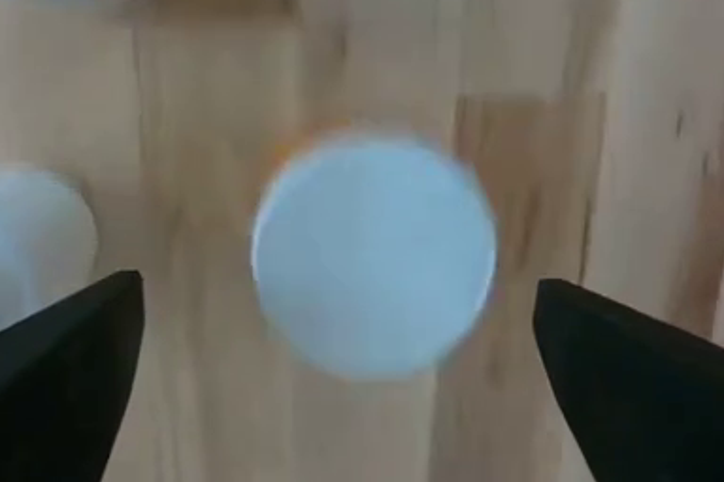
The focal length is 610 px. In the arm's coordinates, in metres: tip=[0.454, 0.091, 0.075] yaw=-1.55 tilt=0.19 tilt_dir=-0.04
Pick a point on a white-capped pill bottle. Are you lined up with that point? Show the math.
White-capped pill bottle: pixel (374, 255)
Going straight down, the gripper lands at: (350, 305)
Gap right in the image: about 0.004 m
Gap up in the image: about 0.010 m
Image right, in the arm's axes = (cos(yaw), sin(yaw)) = (cos(-1.55), sin(-1.55)) = (0.021, -1.000)
Image up, in the arm's axes = (-sin(yaw), cos(yaw)) = (1.000, 0.021)
Move = gap right * image right + gap up * image up = 0.004 * (0.021, -1.000) + 0.010 * (1.000, 0.021) = (0.010, -0.004) m
New position = tip + move = (0.454, 0.091) + (0.010, -0.004) = (0.464, 0.087) m
Distance to move = sqrt(0.010^2 + (-0.004)^2) = 0.011 m
Lined up (within 0.02 m)? 0.011 < 0.02, so yes
